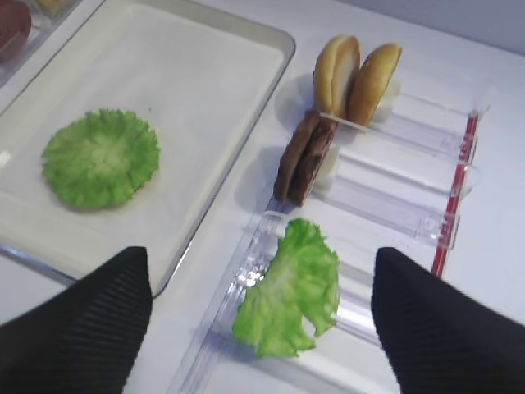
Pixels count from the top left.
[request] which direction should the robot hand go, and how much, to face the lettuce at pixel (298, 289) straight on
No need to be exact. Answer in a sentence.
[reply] You point straight at the lettuce at pixel (298, 289) after moving 3 cm right and 12 cm down.
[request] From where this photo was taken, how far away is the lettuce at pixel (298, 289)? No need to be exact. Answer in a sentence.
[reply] The picture puts the lettuce at pixel (298, 289) at a depth of 30 cm.
